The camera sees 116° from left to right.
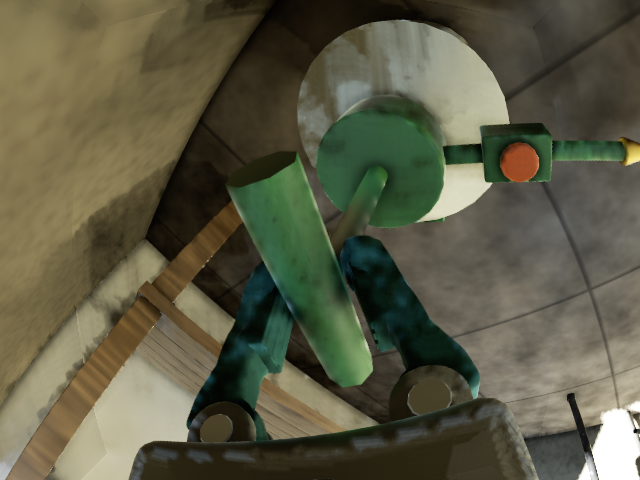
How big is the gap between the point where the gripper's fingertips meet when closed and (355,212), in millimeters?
33

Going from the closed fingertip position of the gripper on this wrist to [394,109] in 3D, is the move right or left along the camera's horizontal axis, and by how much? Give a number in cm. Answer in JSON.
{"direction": "right", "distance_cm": 3.9}

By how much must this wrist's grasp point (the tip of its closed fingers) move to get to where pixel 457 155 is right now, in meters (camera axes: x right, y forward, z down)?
(0.077, 0.039, -0.060)

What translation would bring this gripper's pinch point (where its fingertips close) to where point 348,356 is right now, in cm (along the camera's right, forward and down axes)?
(1.1, -0.7, 3.2)

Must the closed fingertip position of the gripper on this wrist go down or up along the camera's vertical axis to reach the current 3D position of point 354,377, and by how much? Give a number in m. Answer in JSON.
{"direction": "down", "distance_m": 0.046}

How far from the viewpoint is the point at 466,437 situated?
0.04 m

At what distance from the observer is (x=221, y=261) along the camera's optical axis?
2.694 ft

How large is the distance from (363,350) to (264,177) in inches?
3.23

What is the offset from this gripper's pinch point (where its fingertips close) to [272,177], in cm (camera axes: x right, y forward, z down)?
(-1.1, -4.7, -2.8)

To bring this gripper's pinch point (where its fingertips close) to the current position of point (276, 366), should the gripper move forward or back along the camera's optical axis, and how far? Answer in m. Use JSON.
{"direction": "back", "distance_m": 0.029}

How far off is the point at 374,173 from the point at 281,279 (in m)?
0.09

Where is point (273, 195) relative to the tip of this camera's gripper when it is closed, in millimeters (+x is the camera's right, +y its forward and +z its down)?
(-12, -45, -24)

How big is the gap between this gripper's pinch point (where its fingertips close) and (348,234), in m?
0.02

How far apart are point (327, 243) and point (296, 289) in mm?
17

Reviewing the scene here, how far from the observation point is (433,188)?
16.5 cm

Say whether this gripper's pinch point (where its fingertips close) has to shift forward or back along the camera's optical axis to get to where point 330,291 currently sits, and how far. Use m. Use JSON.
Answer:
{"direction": "back", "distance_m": 0.023}

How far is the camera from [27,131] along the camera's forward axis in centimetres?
17.2

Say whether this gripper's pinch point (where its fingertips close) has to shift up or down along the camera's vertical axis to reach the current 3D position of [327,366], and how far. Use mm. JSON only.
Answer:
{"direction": "down", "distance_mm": 40}

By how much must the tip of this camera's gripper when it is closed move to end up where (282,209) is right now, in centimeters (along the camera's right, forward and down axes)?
(-0.9, -4.3, -2.0)

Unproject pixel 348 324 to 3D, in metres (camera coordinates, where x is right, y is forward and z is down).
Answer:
(0.010, 0.110, 0.030)
